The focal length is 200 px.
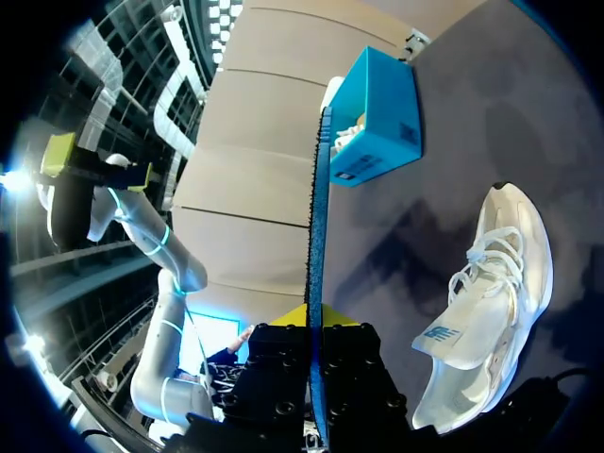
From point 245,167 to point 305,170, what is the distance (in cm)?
54.6

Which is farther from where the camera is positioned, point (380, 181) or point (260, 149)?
point (260, 149)

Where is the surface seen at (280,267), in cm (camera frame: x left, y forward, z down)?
(32.2, 181.3, 33.0)

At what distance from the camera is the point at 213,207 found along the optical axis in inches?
57.85

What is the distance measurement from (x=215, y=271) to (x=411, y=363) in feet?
6.020

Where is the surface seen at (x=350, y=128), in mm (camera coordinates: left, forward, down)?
(-94, 473, -275)

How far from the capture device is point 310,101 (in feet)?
5.273

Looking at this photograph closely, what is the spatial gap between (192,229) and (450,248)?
5.800 ft

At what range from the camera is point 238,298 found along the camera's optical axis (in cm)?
183.7

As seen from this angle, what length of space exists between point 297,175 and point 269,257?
0.783 meters

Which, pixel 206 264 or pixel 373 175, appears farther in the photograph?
pixel 206 264

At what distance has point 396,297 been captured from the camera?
1.219 ft

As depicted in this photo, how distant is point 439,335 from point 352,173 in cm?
49.9

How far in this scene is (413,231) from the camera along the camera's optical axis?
0.358 metres

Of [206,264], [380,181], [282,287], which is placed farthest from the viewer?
[282,287]

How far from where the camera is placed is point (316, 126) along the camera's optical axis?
1.712 meters

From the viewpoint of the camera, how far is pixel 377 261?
18.36 inches

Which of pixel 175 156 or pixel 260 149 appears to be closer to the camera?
pixel 260 149

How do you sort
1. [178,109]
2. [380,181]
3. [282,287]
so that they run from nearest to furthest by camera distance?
[380,181] → [282,287] → [178,109]

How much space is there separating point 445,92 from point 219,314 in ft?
7.324

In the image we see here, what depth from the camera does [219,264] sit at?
1687mm

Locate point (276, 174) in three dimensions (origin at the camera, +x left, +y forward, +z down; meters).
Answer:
(0.347, 1.681, -0.512)

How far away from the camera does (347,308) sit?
576 mm
